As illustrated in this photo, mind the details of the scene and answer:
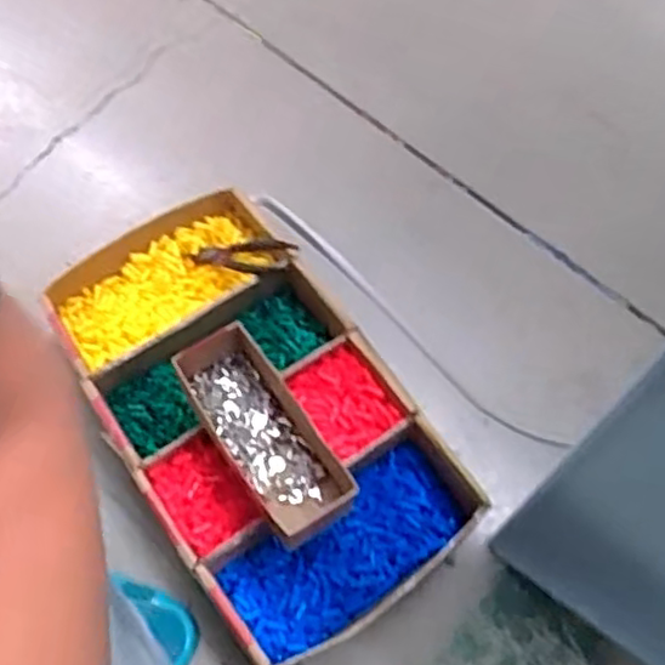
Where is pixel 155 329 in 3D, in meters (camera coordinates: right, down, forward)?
(-0.213, -0.004, 0.943)

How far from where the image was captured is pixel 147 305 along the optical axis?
38.36 inches

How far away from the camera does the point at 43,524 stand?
0.281 meters

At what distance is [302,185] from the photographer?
120.8cm

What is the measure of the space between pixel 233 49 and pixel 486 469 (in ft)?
2.556

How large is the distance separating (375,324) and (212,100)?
0.478m

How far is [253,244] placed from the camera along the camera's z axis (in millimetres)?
982

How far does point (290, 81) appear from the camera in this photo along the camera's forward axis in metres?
1.221

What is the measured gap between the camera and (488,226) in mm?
1137

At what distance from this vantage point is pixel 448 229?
3.784ft

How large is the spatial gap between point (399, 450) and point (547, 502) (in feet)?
0.577

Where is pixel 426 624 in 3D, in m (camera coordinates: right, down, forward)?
(0.106, 0.330, 0.894)

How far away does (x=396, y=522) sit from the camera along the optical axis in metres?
0.894

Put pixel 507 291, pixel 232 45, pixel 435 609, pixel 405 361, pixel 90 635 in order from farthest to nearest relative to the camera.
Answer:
1. pixel 232 45
2. pixel 507 291
3. pixel 405 361
4. pixel 435 609
5. pixel 90 635

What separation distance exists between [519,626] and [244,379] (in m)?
0.419

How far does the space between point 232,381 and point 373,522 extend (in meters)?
0.226

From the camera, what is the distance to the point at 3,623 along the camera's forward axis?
0.269 metres

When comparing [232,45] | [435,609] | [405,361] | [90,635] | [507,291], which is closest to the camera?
[90,635]

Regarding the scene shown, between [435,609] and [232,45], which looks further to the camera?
[232,45]

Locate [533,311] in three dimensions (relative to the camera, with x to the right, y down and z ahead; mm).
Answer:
(289, -31, 1130)

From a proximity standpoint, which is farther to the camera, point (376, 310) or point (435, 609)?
point (376, 310)

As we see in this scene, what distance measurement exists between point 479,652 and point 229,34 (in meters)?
0.987

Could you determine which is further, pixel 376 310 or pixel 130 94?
pixel 130 94
